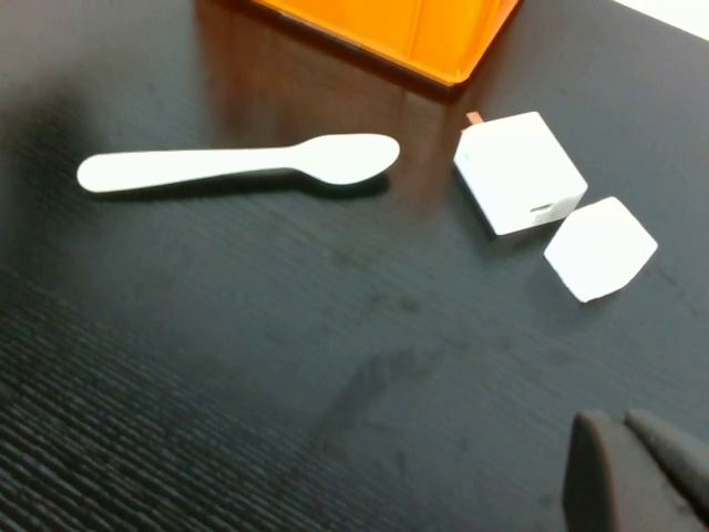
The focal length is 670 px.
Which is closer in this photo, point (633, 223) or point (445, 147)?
point (633, 223)

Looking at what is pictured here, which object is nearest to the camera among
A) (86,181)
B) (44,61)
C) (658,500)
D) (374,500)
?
(658,500)

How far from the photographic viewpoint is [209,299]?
0.307m

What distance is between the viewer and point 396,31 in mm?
389

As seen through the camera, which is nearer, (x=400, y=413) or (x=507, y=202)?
(x=400, y=413)

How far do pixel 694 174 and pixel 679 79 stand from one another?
0.268ft

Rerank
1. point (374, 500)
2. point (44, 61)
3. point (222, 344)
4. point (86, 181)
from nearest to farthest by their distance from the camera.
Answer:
point (374, 500)
point (222, 344)
point (86, 181)
point (44, 61)

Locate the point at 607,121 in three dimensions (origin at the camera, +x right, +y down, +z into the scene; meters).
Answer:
(0.151, -0.094, 0.401)

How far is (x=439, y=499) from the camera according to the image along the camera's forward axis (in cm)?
27.0

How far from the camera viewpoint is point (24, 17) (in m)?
0.392

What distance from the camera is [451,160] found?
37.1cm

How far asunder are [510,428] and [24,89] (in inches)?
11.91

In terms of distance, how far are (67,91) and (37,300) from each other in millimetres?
131

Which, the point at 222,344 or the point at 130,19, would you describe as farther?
the point at 130,19

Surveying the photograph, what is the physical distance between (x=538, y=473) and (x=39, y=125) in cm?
29.6

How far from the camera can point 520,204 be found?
33.2 centimetres

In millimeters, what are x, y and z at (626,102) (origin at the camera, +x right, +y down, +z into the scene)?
(167, -108, 412)

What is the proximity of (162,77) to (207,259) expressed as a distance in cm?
12.7

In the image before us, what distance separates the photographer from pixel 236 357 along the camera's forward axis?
0.961 feet

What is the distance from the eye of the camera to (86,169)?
335 millimetres

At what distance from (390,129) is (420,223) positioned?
67 millimetres

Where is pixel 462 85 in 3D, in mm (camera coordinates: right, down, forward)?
(66, -116, 404)

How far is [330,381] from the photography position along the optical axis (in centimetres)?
29.2
